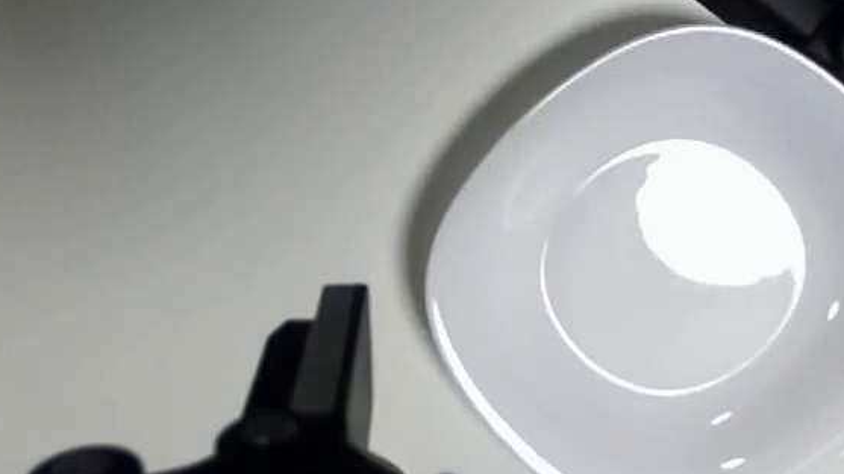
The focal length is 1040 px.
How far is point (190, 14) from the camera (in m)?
0.468
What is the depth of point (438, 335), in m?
0.463
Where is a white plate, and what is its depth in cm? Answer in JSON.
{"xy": [696, 258], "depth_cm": 48.3}
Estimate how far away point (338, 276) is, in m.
0.490
